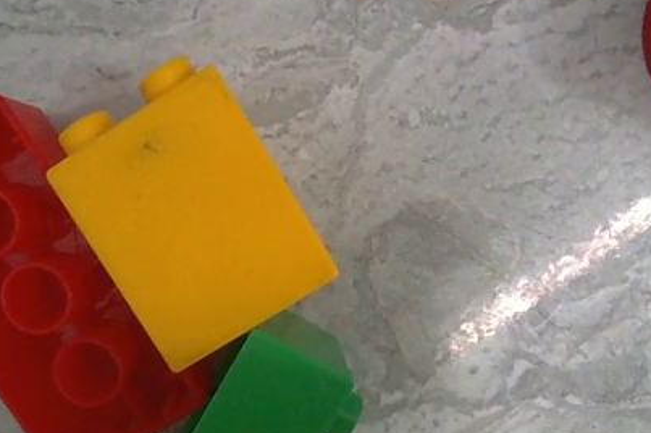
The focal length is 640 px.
Hey, can you tell me if the yellow brick seen at (x=191, y=214) is wider than 50 mm? Yes or no?
Answer:
no
Which lateral direction should the red brick seen at (x=4, y=304) be displaced in so that it is horizontally centred in the frame, the camera remaining stationary?
Answer:
right
Is the red brick seen at (x=4, y=304) to the right of the yellow brick seen at (x=191, y=214) or to the left of it, in the image?
Answer:
left
